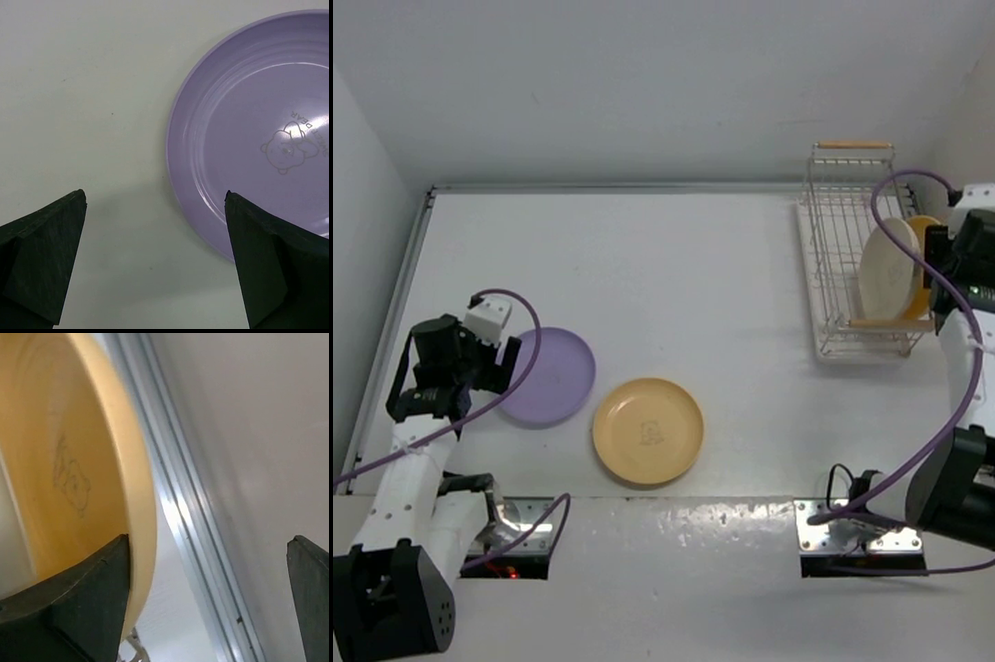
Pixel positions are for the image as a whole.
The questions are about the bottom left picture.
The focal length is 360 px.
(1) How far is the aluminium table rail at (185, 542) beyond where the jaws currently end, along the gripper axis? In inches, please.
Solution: 5.3 in
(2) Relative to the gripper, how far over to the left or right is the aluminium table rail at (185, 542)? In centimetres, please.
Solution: 3.2 cm left
